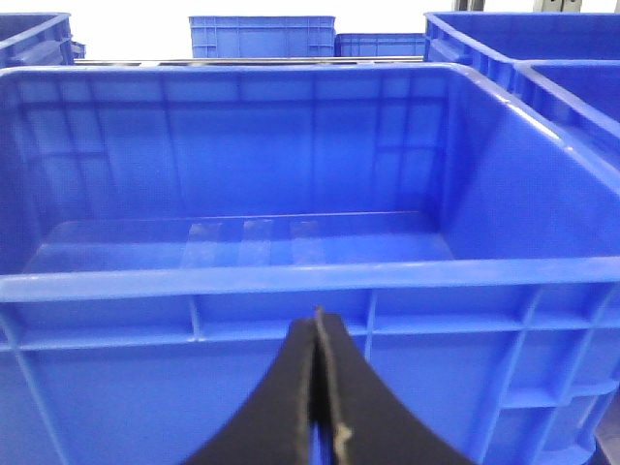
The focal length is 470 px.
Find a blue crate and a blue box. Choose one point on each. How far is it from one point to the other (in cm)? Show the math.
Blue crate: at (218, 36), depth ≈ 104.8 cm
Blue box: at (491, 36), depth ≈ 68.5 cm
Offset in the image plane ≈ 48.6 cm
Depth offset = 104.8 − 68.5 = 36.3 cm
Total distance = √(offset in the image plane² + depth offset²) = √(48.6² + 36.3²) = 60.7 cm
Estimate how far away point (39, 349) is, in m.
0.18
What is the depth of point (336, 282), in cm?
17.2
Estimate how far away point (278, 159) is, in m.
0.45
